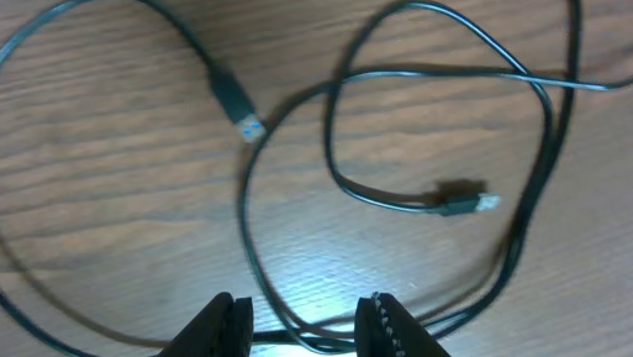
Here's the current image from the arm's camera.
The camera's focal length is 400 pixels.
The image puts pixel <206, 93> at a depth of 22 cm.
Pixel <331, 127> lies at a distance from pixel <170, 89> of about 9 cm.
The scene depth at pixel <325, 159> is 24 cm.
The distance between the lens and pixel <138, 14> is 22 cm.
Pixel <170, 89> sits 22 cm from the camera.
